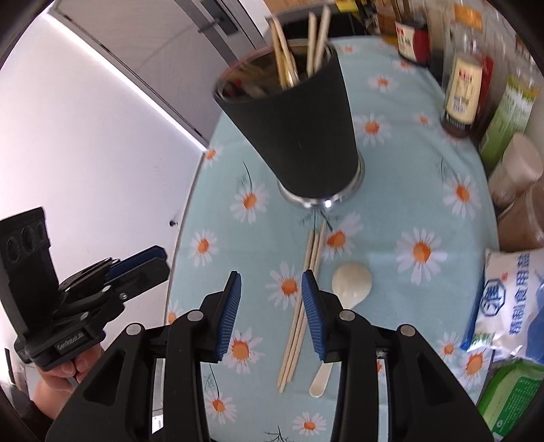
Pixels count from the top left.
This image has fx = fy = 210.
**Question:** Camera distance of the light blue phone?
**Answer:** Not in this picture.

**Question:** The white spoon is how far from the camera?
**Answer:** About 196 millimetres.

